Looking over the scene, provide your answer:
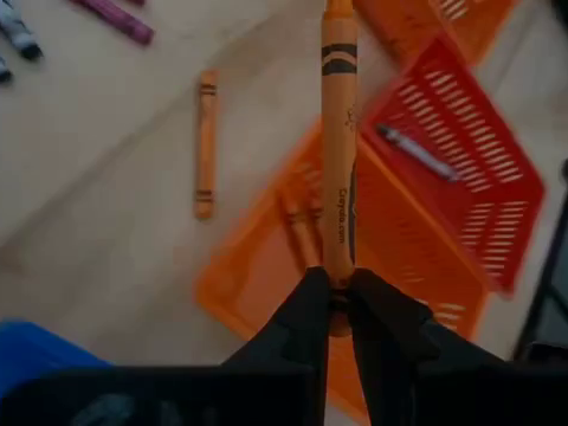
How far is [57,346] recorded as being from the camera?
0.424 ft

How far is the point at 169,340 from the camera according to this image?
7.92 inches

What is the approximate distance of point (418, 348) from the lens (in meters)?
0.059

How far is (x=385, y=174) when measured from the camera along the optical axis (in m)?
0.205

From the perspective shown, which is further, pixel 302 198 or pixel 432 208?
pixel 302 198

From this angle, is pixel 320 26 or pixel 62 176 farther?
pixel 320 26

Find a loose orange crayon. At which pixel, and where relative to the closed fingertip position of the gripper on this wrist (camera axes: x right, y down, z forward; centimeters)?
[205, 142], offset (-6.1, -6.0, 11.2)

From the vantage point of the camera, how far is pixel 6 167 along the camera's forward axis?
177mm

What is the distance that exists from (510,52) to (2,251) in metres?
0.467

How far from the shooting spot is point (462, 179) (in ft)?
1.022

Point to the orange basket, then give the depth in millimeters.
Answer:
(400, 238), 236 millimeters

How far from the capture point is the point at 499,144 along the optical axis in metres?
0.279

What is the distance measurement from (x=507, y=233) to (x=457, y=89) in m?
0.111

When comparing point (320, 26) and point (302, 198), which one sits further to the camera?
point (320, 26)

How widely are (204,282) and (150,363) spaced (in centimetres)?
7.2

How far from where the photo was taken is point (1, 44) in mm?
182

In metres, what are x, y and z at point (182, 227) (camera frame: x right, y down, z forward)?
(-0.055, 0.008, 0.212)

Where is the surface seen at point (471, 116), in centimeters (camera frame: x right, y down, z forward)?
(13.9, -7.2, 27.6)

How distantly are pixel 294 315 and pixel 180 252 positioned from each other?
0.149m
